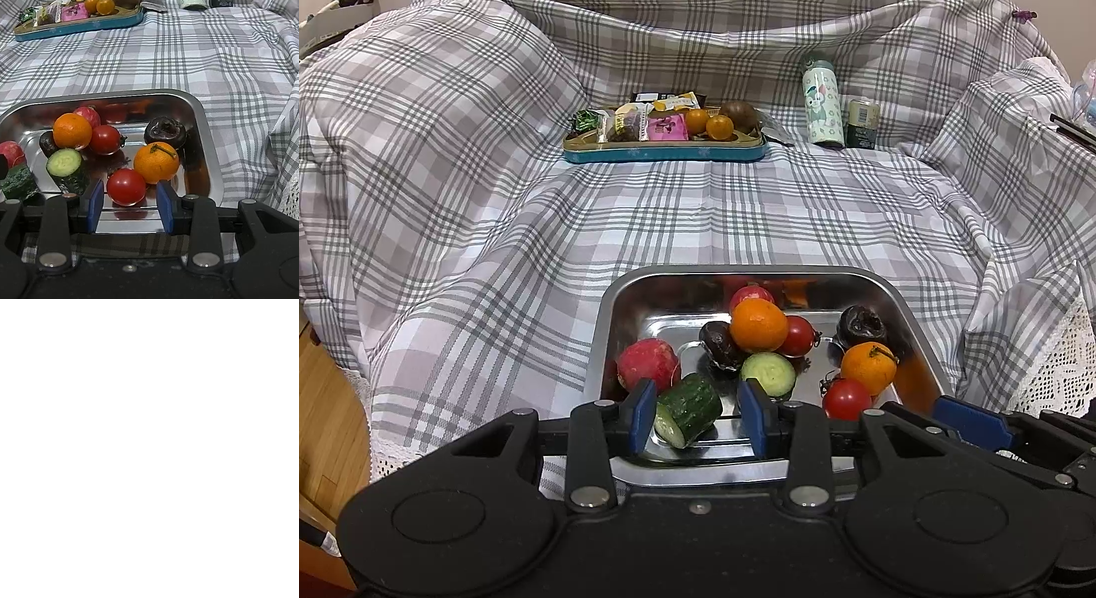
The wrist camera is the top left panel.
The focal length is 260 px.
The estimated width of the red tomato near (126, 186) is 3 cm.
Looking through the camera, the teal snack tray near (79, 26) is about 52 cm away.
The estimated distance from the teal snack tray near (79, 26) to the plaid cloth near (212, 56) is 29 cm.
The segment joining the red tomato near (126, 186) and the dark shrivelled fruit near (166, 132) has a length of 8 cm.
